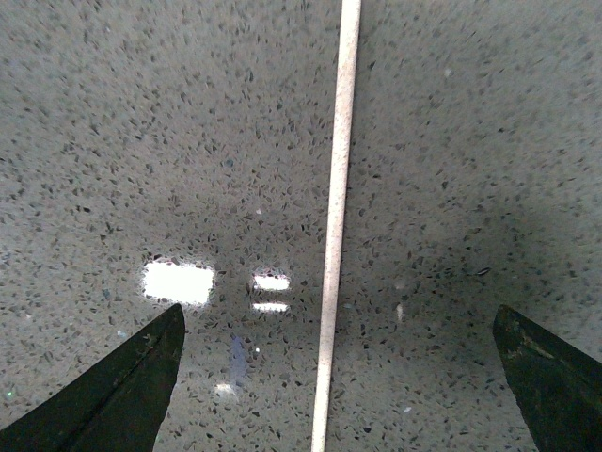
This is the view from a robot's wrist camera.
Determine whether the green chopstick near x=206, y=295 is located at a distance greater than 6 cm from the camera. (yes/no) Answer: This image doesn't seem to have a green chopstick in it.
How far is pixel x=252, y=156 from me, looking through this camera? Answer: 14.0 cm
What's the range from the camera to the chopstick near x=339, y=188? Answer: 13.6 cm
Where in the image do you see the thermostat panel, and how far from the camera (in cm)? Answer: I can't see the thermostat panel here.
